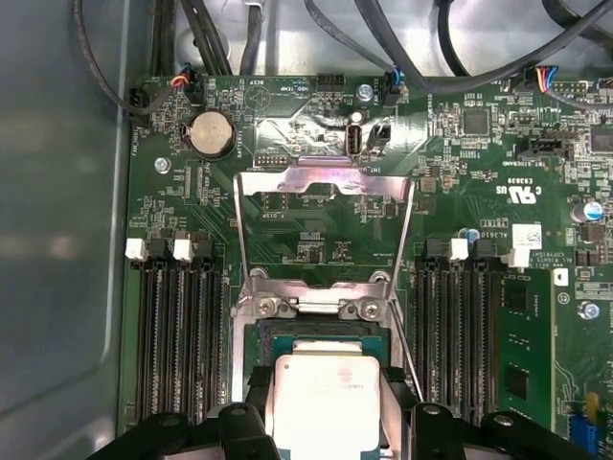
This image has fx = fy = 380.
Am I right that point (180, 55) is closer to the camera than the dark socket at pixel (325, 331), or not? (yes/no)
No.

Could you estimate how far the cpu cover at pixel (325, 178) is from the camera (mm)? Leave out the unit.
172

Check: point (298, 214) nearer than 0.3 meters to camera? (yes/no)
Yes.

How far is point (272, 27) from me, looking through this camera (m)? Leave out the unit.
0.198

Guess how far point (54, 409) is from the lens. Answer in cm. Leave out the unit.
13.4

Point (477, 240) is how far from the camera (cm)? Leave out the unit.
15.4

